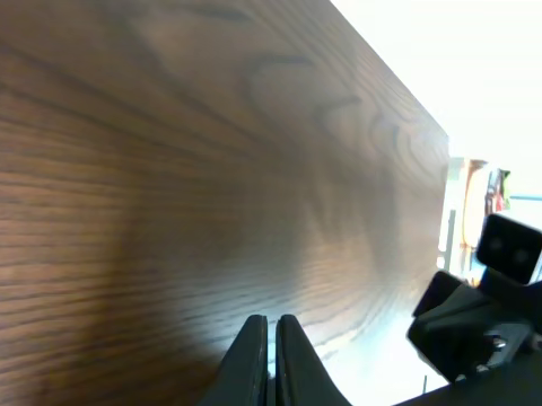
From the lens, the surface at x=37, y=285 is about 0.15 meters away.
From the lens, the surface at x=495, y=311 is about 0.25 meters away.
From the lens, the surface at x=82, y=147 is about 0.16 meters away.
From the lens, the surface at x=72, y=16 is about 0.15 meters away.
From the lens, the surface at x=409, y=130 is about 0.58 meters away.
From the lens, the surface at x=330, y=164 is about 0.36 meters away.
